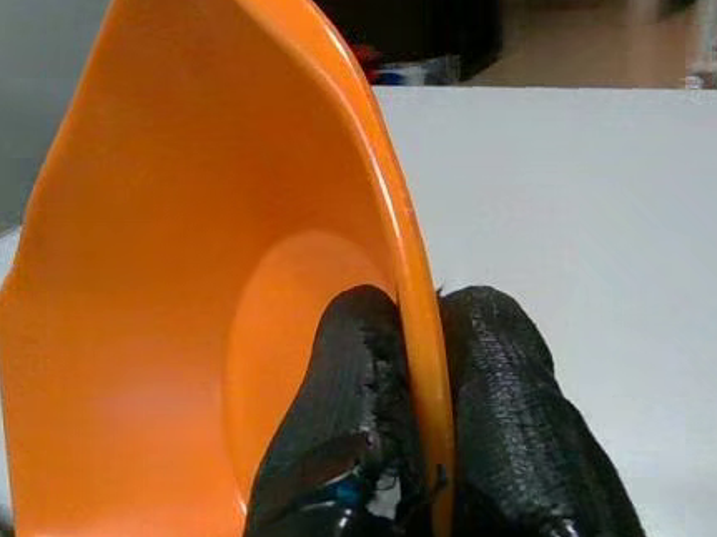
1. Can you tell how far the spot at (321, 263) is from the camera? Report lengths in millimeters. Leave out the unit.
143
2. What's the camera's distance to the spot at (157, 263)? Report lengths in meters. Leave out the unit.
0.176
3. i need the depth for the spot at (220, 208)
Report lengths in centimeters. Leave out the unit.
15.9
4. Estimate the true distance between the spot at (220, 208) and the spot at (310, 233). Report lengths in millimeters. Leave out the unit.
28
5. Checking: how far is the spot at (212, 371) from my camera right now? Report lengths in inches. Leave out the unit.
7.2
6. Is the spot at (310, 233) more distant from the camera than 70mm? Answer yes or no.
Yes.
